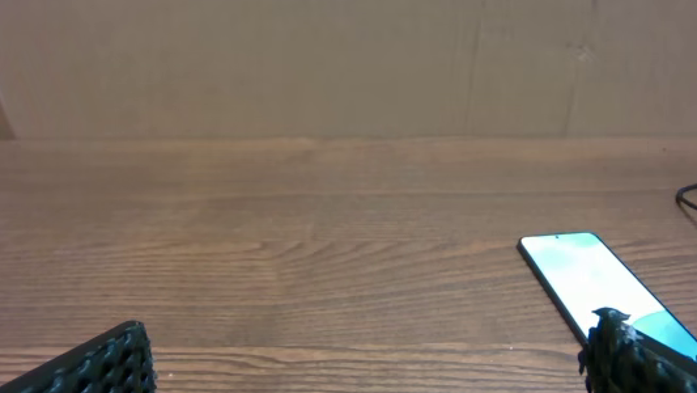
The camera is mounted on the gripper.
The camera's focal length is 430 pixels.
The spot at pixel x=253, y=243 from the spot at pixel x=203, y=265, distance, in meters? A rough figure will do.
roughly 0.05 metres

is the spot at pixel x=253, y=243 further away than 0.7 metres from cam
no

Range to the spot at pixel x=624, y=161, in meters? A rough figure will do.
roughly 0.54 metres

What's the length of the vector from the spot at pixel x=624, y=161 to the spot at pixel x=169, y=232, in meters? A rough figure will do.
roughly 0.55 metres

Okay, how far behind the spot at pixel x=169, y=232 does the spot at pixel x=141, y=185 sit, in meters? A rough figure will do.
roughly 0.08 metres

